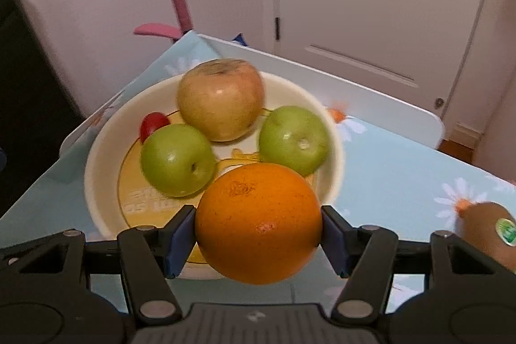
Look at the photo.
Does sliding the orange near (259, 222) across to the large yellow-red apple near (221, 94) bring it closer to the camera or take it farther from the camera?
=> farther
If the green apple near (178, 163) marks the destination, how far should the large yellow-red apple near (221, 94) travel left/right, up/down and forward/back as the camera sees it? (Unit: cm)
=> left by 2.6 centimeters, down by 4.9 centimeters, back by 2.8 centimeters
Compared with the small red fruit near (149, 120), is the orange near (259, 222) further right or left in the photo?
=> right
